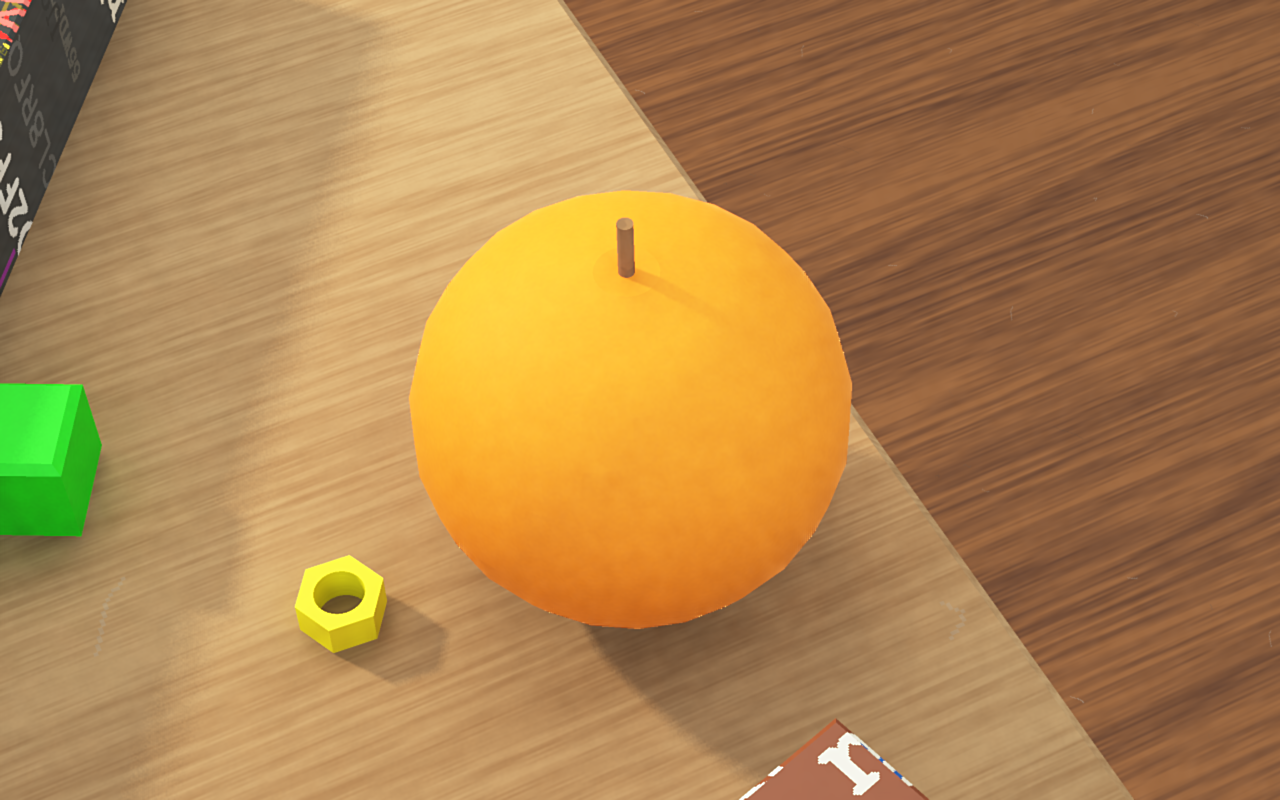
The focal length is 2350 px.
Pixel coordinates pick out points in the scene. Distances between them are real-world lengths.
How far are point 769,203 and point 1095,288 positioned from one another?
0.640 ft

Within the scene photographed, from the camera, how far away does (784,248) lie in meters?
1.353

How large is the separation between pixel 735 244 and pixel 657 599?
0.054 metres

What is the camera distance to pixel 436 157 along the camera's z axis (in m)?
0.449

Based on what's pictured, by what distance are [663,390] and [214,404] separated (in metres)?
0.109

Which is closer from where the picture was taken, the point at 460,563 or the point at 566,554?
the point at 566,554

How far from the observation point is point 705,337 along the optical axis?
1.110 feet

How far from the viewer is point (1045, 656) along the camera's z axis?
3.854 feet

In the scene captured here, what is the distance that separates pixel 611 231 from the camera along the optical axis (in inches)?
13.77

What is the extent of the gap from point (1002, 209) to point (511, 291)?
1.054 meters

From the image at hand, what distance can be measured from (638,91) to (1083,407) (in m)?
0.350

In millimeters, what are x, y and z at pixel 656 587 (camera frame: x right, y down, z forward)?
(2, 28, 347)

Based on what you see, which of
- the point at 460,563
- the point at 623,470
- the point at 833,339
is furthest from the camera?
the point at 460,563

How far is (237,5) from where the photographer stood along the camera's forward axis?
0.477 m

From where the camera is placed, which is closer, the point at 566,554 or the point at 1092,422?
the point at 566,554

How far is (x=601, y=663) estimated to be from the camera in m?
0.376

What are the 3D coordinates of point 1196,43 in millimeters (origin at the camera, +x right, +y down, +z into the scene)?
(345, -221, 1456)

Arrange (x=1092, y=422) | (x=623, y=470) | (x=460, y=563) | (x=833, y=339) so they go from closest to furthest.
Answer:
(x=623, y=470) < (x=833, y=339) < (x=460, y=563) < (x=1092, y=422)

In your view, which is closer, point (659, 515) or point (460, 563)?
point (659, 515)

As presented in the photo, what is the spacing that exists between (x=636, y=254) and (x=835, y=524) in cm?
7.1

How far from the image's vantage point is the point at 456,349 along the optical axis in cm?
34.8

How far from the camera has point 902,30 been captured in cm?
146.9

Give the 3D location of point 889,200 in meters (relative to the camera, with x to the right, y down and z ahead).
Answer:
(0.146, -0.117, 1.376)
